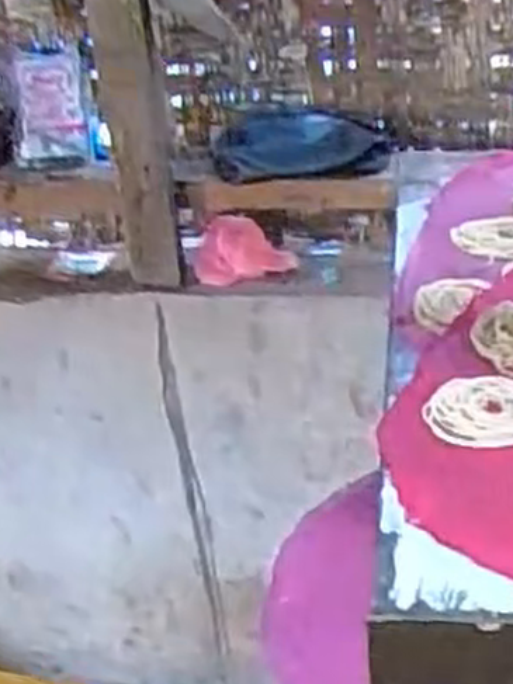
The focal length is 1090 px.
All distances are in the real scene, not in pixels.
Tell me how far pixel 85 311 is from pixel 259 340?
0.709ft

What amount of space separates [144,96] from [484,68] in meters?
0.400

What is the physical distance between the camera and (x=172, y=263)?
1.303 m

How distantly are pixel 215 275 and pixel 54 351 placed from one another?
0.235 meters

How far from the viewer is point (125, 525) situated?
147.9cm

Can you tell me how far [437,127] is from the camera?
1.309 metres

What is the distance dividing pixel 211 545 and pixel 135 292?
385 millimetres

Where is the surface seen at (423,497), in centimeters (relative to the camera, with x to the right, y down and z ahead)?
(9.7, 9.1, 63.3)

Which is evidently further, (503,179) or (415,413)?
(503,179)

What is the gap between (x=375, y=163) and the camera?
4.056 feet

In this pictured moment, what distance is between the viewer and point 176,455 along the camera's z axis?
142.6 centimetres

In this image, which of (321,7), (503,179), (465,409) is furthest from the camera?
(321,7)

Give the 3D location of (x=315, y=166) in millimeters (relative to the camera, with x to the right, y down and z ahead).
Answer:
(66, -197, 1235)

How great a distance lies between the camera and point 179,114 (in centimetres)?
135.7

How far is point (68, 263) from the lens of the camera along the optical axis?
138.7 centimetres

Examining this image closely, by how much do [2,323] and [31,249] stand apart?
0.417 ft

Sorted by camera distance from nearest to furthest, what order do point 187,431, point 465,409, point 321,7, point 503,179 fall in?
1. point 465,409
2. point 503,179
3. point 321,7
4. point 187,431

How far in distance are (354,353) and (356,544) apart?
383 mm

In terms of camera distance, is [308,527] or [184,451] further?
[184,451]

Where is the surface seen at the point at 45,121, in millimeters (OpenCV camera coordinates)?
(-254, -266, 1328)

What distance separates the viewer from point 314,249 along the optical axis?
1365mm

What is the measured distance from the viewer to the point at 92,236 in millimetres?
1438
